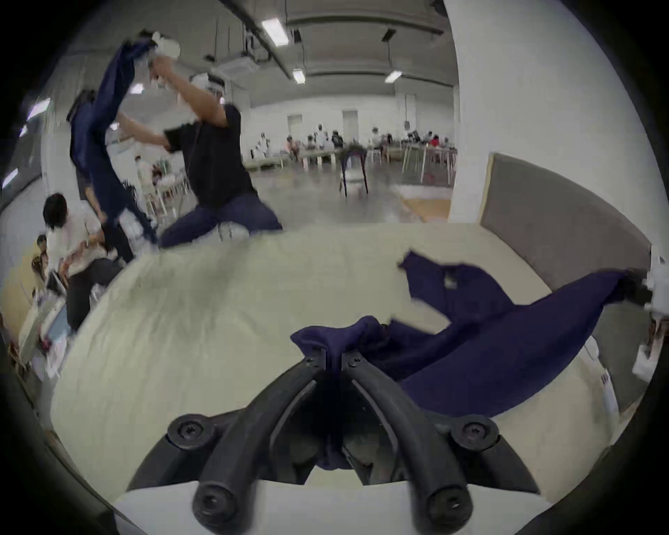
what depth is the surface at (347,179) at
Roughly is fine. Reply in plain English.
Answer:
The surface at (347,179) sits 2.7 metres from the camera.
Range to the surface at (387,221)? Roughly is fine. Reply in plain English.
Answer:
The image puts the surface at (387,221) at a depth of 2.0 metres.
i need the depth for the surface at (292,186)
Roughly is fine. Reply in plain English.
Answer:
The distance between the lens and the surface at (292,186) is 3.8 metres.
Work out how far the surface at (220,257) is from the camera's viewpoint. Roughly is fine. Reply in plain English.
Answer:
The depth of the surface at (220,257) is 0.7 metres.
